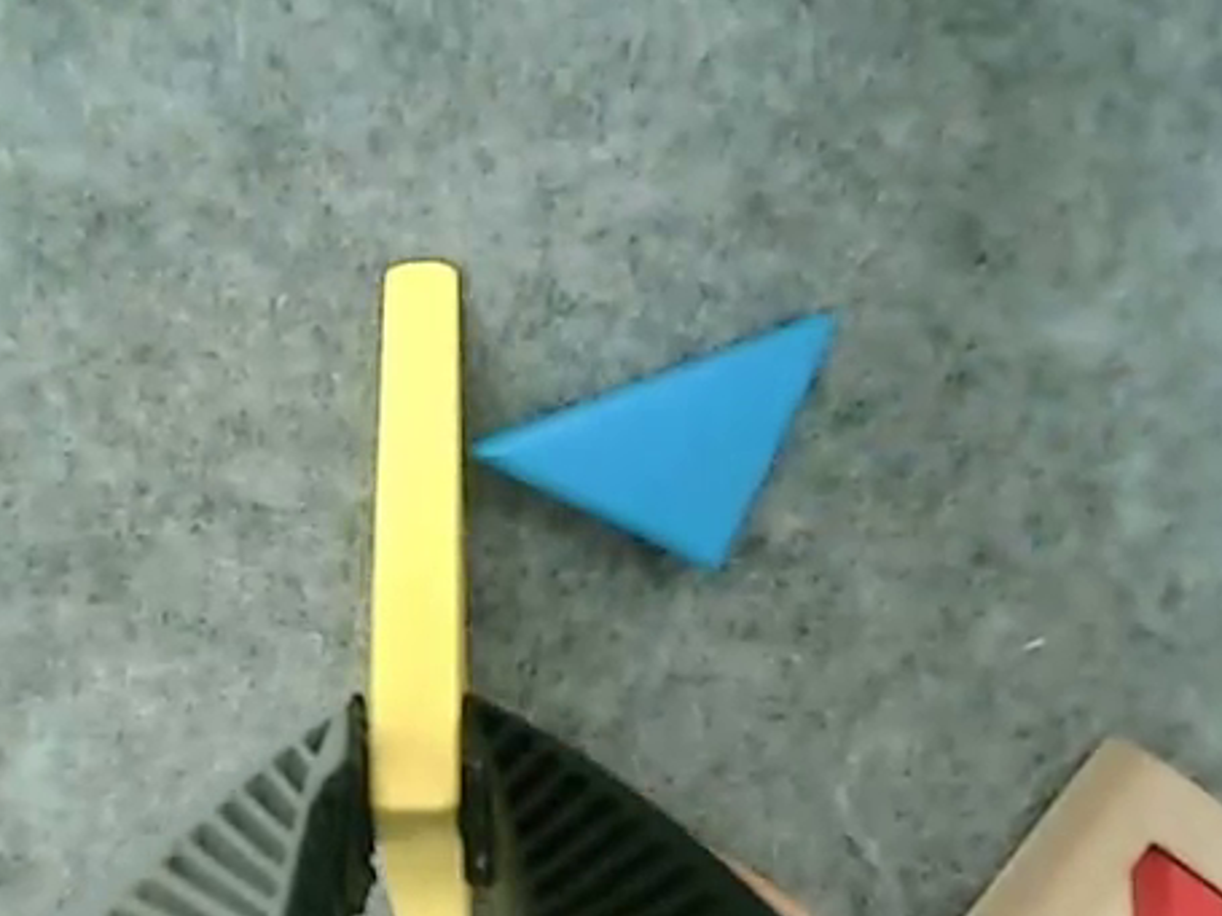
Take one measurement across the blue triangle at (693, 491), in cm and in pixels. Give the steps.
Physical size ~ 2.3 cm
Edge pixels: (650, 376), (721, 565)
Apparent size = sqrt((721 - 650)**2 + (565 - 376)**2) = 202 px
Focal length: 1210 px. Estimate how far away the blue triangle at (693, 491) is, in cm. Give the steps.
Depth = focal length * physical size / apparent size = 1210 * 2.3 / 202 = 13.8 cm
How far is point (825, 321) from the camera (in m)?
0.131
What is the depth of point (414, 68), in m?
0.124
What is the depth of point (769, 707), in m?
0.146
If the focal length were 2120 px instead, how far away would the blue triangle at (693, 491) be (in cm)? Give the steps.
Depth = focal length * physical size / apparent size = 2120 * 2.3 / 202 = 24.1 cm
